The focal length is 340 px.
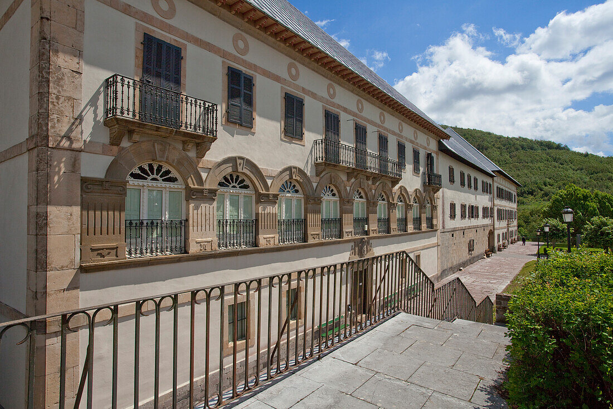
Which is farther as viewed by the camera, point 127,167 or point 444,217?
point 444,217

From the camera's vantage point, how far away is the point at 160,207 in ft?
29.5

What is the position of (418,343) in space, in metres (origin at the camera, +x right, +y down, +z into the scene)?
(1.58, 1.96, 4.85)

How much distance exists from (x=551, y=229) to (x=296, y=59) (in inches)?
1770

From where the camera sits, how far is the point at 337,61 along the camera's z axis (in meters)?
14.4

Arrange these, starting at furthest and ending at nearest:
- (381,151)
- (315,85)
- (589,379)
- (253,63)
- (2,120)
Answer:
(381,151), (315,85), (253,63), (2,120), (589,379)

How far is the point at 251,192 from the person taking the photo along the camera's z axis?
1134 centimetres

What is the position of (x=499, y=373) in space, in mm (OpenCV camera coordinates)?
(2236, 1954, 3992)

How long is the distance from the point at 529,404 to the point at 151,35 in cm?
1018

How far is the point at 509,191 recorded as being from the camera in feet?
174

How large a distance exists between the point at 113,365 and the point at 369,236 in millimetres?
15441

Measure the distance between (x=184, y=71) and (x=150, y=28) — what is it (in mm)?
1233

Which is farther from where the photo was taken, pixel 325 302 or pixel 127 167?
pixel 325 302

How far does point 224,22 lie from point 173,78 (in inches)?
113

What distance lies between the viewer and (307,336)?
12703 mm

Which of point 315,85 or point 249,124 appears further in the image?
point 315,85

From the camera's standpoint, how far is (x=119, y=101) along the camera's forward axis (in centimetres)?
810

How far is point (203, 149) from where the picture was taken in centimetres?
957

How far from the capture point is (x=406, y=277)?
688cm

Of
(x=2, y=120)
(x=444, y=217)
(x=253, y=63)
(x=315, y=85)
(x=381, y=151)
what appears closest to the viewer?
(x=2, y=120)

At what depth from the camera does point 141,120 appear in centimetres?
819

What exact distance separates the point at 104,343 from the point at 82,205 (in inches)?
119

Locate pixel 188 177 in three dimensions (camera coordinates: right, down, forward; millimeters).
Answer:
(-3190, -739, 9305)
